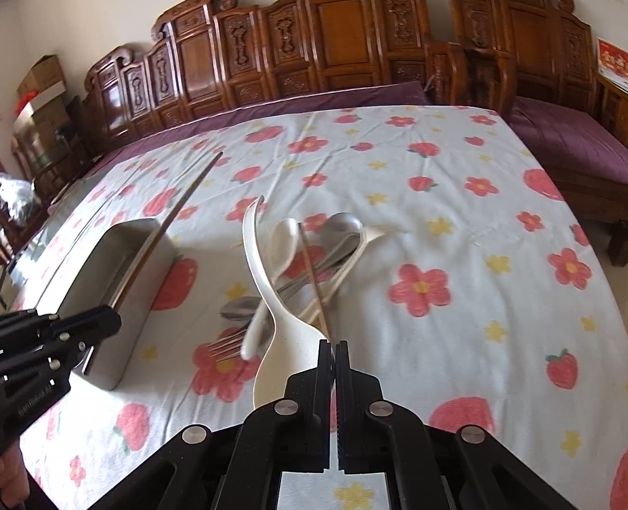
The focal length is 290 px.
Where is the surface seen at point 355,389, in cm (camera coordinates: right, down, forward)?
(1.3, 4.4, 8.7)

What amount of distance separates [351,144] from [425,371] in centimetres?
37.1

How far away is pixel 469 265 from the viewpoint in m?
0.245

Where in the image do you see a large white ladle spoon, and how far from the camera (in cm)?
(263, 290), 16.3 cm

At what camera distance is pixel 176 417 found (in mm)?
201

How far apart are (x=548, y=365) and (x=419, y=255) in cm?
15.7

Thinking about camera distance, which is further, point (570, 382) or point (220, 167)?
point (220, 167)

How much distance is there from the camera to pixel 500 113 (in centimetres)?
56.1

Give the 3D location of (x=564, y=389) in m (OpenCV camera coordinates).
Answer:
(0.191, 0.099, 0.144)

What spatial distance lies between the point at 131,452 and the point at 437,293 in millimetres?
313

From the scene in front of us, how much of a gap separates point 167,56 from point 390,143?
4.682ft

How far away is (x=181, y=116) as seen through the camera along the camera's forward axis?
131.2 cm

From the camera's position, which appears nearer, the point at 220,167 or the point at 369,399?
the point at 369,399

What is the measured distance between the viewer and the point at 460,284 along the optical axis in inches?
9.22

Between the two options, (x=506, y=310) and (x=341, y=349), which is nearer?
(x=341, y=349)

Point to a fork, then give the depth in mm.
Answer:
[225,342], 244 mm

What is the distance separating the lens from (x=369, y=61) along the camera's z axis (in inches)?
39.11

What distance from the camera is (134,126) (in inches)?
54.66

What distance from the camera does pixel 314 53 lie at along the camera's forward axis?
1024 mm
